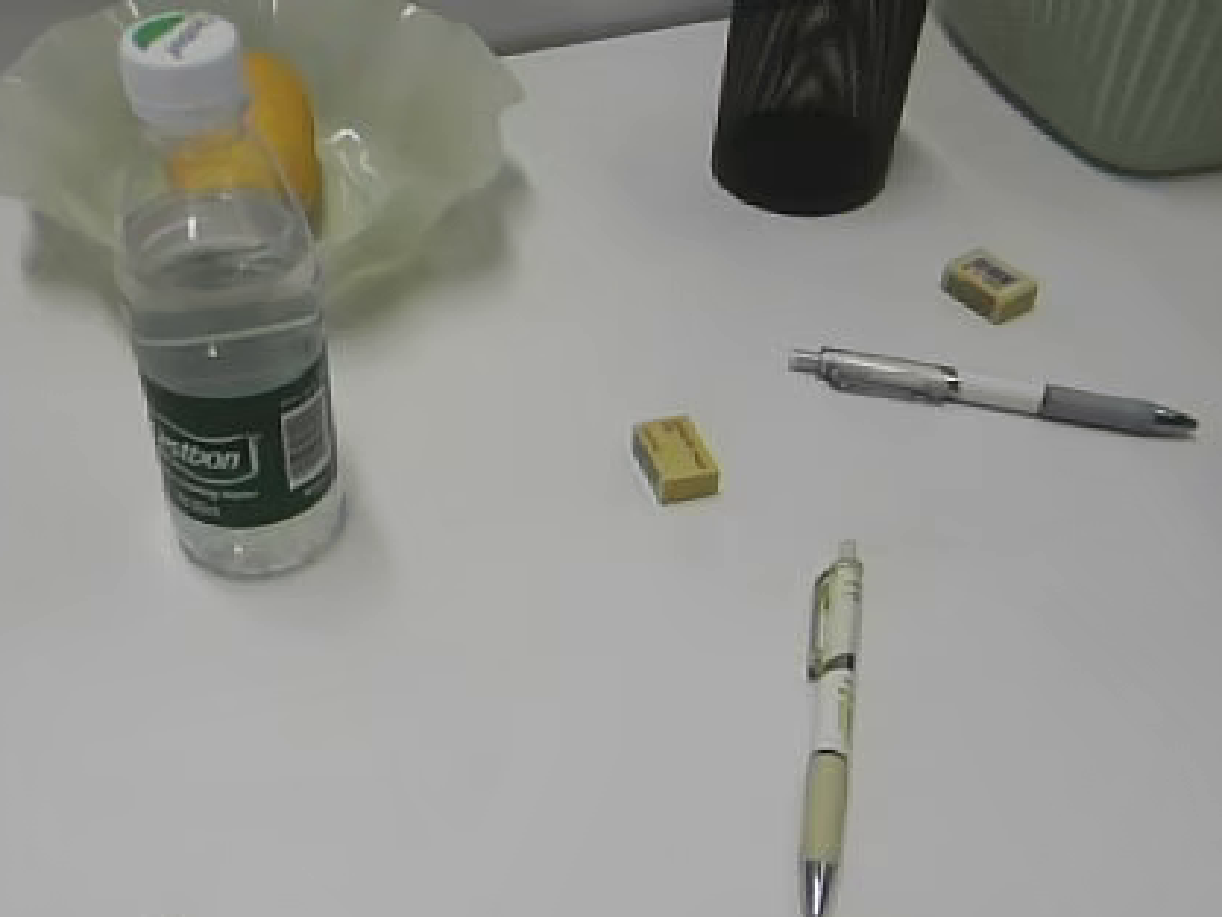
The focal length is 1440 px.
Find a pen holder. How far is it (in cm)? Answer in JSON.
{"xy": [813, 80], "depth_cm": 58.3}
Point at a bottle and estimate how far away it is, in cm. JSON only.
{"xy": [221, 276], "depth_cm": 40.2}
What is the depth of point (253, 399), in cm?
42.5
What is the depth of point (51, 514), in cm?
49.9
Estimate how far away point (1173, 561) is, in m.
0.483
